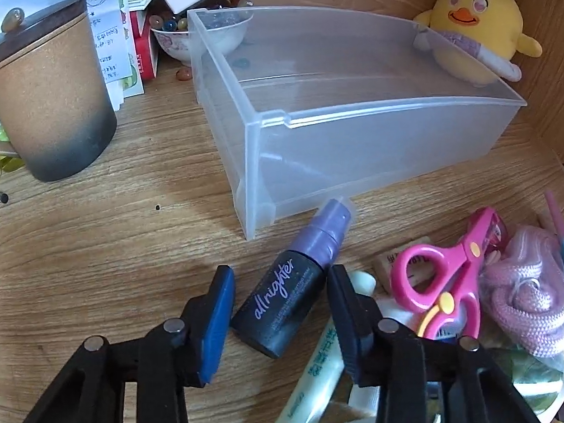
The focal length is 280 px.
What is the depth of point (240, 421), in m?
0.094
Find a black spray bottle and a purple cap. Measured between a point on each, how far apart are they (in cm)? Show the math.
Black spray bottle: at (268, 320), depth ≈ 10.1 cm
Purple cap: at (321, 238), depth ≈ 13.0 cm
Offset in the image plane ≈ 3.8 cm
Depth offset = 13.0 - 10.1 = 2.9 cm
Total distance = sqrt(offset in the image plane^2 + depth offset^2) = sqrt(3.8^2 + 2.9^2) = 4.8 cm
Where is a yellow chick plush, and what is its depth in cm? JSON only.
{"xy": [474, 12], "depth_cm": 23.9}
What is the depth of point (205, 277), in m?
0.135
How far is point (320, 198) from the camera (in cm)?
15.7
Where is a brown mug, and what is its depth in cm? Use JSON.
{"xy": [57, 118], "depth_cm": 12.5}
